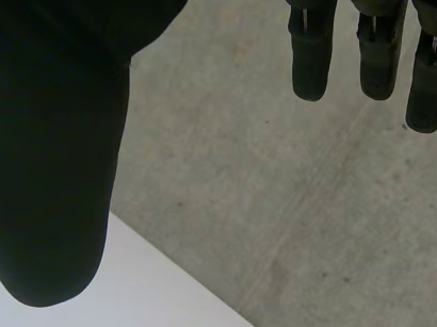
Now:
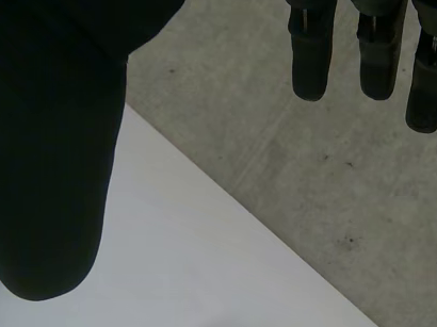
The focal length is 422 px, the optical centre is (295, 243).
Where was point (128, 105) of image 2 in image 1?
[140, 236]
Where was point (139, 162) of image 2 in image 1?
[154, 295]
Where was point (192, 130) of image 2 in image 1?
[200, 255]
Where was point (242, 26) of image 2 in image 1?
[241, 165]
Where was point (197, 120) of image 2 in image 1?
[204, 247]
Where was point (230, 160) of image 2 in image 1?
[237, 281]
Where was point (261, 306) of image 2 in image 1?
out of view
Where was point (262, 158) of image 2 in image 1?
[266, 277]
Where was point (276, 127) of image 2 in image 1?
[277, 249]
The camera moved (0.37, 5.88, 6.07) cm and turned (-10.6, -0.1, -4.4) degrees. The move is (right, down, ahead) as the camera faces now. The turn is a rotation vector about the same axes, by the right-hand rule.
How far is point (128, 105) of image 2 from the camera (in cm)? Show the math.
Match in image 1: (140, 236)
Lens distortion: small
Corrected for the turn = (140, 236) rotated by (10.6, 0.1, 4.4) degrees = (141, 145)
Parallax in y = 145 - 105 = 40 px
Pixels from centre = 145 - 243 = -98 px
Depth = (focal length × move down - pixels from centre × move ahead) / parallax = (422 × 5.88 - (-98) × 6.07) / 40 = (2481.36 - (-594.86)) / 40 = 3076.22 / 40 = 76.9 cm
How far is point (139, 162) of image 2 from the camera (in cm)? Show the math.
Match in image 1: (154, 295)
Lens distortion: small
Corrected for the turn = (154, 295) rotated by (10.6, 0.1, 4.4) degrees = (155, 206)
Parallax in y = 206 - 162 = 44 px
Pixels from centre = 206 - 243 = -37 px
Depth = (focal length × move down - pixels from centre × move ahead) / parallax = (422 × 5.88 - (-37) × 6.07) / 44 = (2481.36 - (-224.59)) / 44 = 2705.95 / 44 = 61.5 cm
